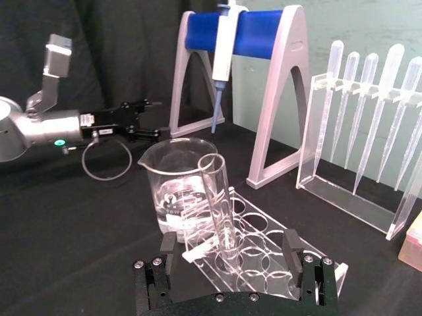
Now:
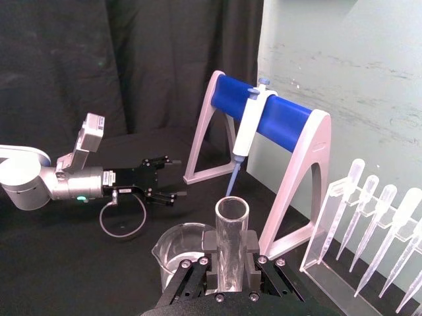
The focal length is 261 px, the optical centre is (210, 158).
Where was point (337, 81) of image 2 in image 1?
[309, 23]
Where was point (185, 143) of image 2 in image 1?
[166, 109]
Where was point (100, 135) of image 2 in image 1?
[69, 54]
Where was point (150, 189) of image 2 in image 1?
[131, 126]
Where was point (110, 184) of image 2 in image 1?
[89, 125]
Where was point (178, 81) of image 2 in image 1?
[151, 49]
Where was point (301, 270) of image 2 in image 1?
[297, 187]
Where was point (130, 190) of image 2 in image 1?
[111, 131]
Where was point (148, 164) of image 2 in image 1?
[127, 106]
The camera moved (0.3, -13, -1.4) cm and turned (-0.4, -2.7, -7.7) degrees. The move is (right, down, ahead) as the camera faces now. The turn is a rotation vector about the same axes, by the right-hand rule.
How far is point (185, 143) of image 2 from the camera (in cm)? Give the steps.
Match in image 1: (166, 109)
Lens distortion: small
Without the rotation = (166, 109) rotated by (0.4, 2.7, 7.7) degrees = (185, 103)
Disparity in y = 103 − 143 = -40 px
Pixels from centre = 103 − 158 = -55 px
Depth = (focal length × move down − pixels from centre × move ahead) ÷ disparity = (261 × (-13) − (-55) × (-1.4)) ÷ (-40) = (-3393 − 77) ÷ (-40) = -3470 ÷ (-40) = 86.8 cm
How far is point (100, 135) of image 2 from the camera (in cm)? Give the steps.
Match in image 1: (69, 54)
Lens distortion: small
Without the rotation = (69, 54) rotated by (0.4, 2.7, 7.7) degrees = (99, 37)
Disparity in y = 37 − 135 = -98 px
Pixels from centre = 37 − 158 = -121 px
Depth = (focal length × move down − pixels from centre × move ahead) ÷ disparity = (261 × (-13) − (-121) × (-1.4)) ÷ (-98) = (-3393 − 169.4) ÷ (-98) = -3562.4 ÷ (-98) = 36.4 cm
